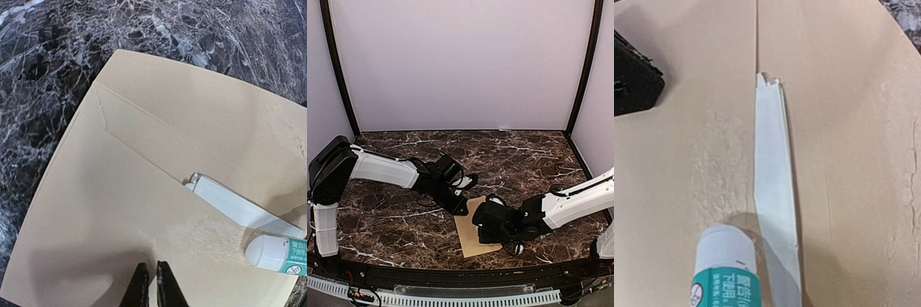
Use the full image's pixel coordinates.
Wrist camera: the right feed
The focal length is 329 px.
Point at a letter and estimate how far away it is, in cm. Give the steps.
Location: (773, 178)
Endpoints: (760, 230), (797, 228)
Apparent size = √((797 - 760)² + (230 - 228)²) = 37 px
Real size ≈ 1.4 cm
Distance = focal length · real size / apparent size = 329 · 1.4 / 37 = 12.4 cm
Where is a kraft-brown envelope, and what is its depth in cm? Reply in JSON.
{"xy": [651, 206], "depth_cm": 13.6}
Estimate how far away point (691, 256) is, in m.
0.129
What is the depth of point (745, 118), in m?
0.127
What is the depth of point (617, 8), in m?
0.152
